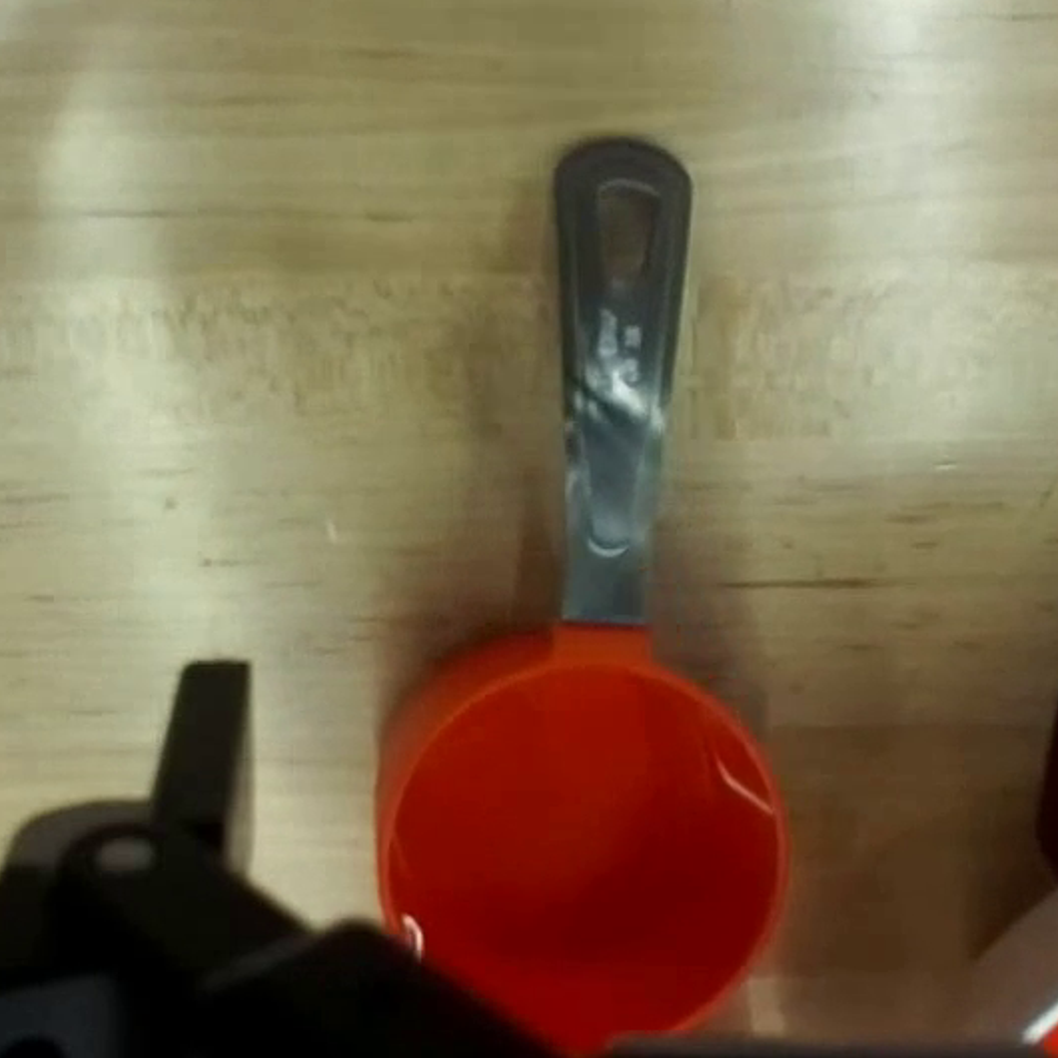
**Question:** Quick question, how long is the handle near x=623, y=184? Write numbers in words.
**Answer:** seven centimetres

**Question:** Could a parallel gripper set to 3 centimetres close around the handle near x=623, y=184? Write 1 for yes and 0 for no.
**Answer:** 1

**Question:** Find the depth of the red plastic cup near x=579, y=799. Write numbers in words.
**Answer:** twenty-three centimetres

